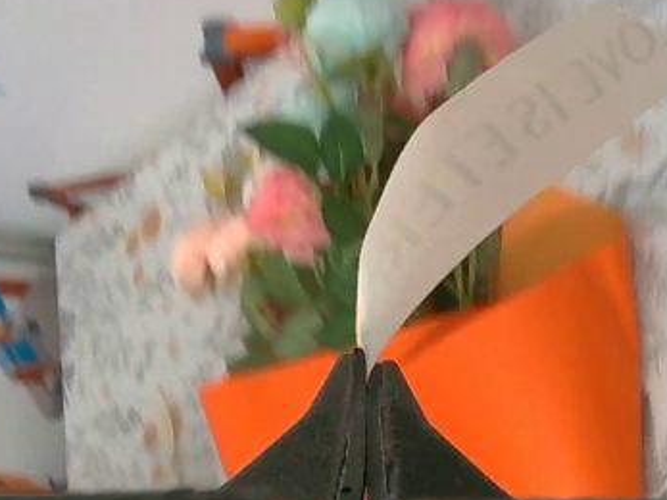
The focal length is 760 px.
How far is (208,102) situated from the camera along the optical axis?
74.8 cm

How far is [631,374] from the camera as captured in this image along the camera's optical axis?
1.255ft

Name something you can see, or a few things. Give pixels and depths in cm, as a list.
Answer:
- orange paper [539, 377]: 38.8 cm

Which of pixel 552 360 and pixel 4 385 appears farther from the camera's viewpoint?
pixel 4 385

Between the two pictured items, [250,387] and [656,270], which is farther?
[250,387]

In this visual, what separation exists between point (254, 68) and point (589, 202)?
36.8 centimetres

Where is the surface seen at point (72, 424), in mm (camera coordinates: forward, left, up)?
(866, 295, -198)

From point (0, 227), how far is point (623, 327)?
0.800 metres

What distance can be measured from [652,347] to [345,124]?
207 millimetres

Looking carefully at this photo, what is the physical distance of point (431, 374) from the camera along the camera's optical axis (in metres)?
0.429

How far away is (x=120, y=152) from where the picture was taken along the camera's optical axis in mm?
815

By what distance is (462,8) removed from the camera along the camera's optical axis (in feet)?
1.370

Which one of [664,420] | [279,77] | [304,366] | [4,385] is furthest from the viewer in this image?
[4,385]

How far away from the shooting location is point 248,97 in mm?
686

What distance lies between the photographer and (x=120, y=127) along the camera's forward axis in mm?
771

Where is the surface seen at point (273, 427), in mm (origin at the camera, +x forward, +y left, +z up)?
(523, 41, -123)

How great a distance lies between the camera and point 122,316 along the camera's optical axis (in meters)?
0.810

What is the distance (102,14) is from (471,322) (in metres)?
0.396
